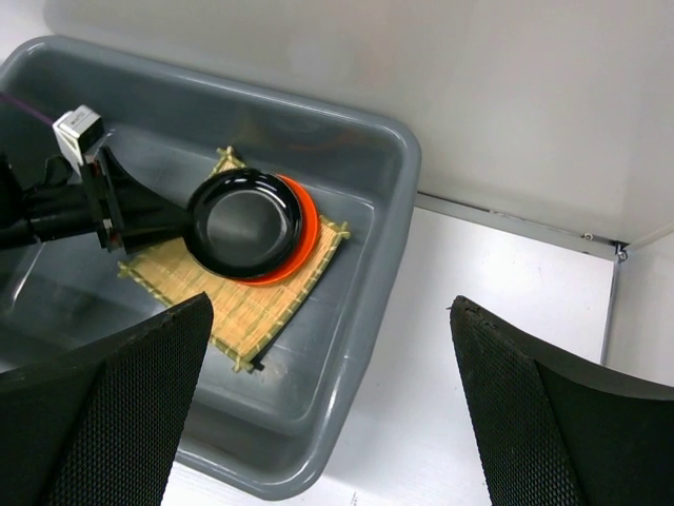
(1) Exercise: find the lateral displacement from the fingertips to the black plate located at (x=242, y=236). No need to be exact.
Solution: Probably 13 centimetres left.
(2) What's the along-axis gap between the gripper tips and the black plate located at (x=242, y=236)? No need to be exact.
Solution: Looks like 28 centimetres.
